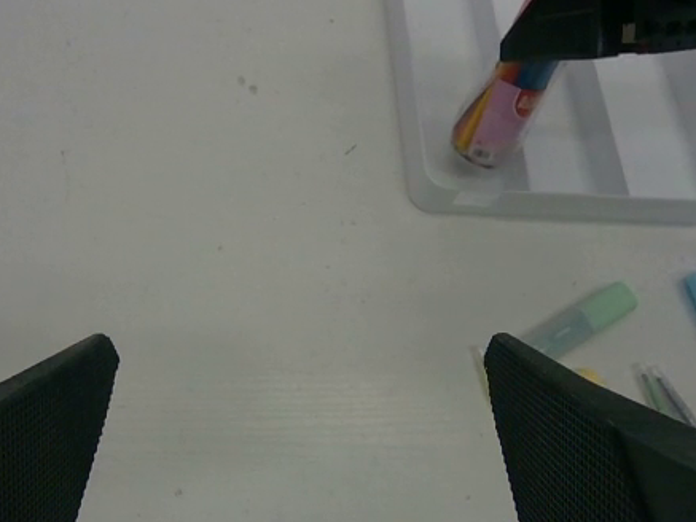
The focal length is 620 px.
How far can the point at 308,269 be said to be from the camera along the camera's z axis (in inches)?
16.28

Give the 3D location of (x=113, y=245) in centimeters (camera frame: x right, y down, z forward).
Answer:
(-14.9, -1.0, 39.0)

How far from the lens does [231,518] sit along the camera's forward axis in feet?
1.130

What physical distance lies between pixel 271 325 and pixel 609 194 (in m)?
0.261

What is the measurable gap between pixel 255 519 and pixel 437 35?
395 mm

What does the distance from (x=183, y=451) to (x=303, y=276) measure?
13.3 centimetres

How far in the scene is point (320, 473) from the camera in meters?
0.365

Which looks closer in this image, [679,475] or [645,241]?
[679,475]

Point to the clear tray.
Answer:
(570, 204)

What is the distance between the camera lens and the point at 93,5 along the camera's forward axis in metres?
0.457

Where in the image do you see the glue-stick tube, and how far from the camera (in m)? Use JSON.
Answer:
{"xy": [494, 128], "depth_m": 0.415}

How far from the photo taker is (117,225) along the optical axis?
0.395 metres

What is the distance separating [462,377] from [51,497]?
324 millimetres

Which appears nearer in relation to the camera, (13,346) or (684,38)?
(684,38)

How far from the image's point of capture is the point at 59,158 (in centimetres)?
40.4

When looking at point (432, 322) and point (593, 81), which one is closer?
point (432, 322)

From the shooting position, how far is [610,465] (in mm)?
83

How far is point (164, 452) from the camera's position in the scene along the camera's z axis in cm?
35.0

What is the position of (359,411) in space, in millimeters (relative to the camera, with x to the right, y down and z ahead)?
(7, 94, 385)
